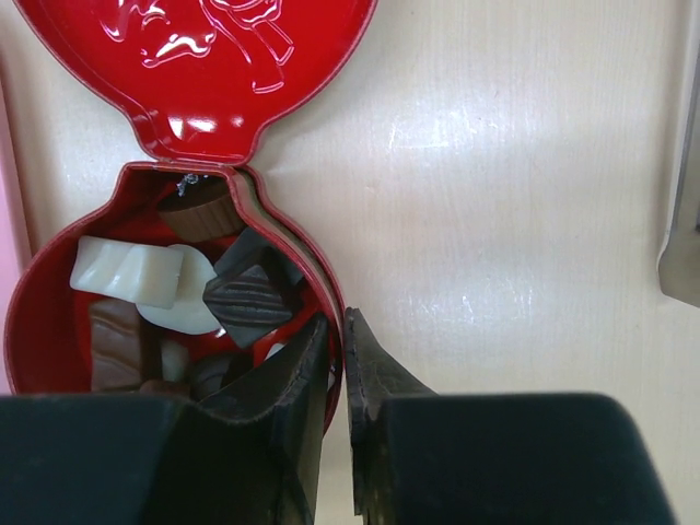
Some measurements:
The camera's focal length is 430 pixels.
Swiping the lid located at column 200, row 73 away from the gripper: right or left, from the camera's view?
left
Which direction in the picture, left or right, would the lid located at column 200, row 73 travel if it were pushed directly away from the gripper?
left
